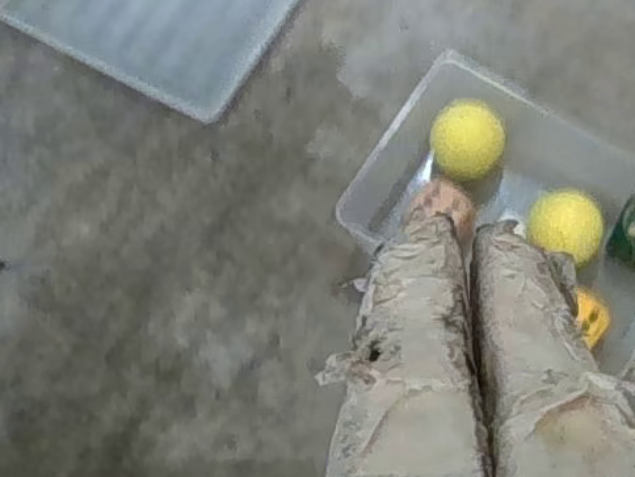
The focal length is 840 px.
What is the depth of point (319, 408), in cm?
70.8
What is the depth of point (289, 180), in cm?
76.4
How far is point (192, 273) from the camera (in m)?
0.745
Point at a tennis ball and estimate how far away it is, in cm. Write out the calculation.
Pixel: (467, 134)
Edge pixels: (467, 100), (467, 180)
Span in pixels = 180 - 100 = 80 px
Actual span: about 6.7 cm
Depth = focal length * actual span / span in pixels = 840 * 6.7 / 80 = 70.3 cm
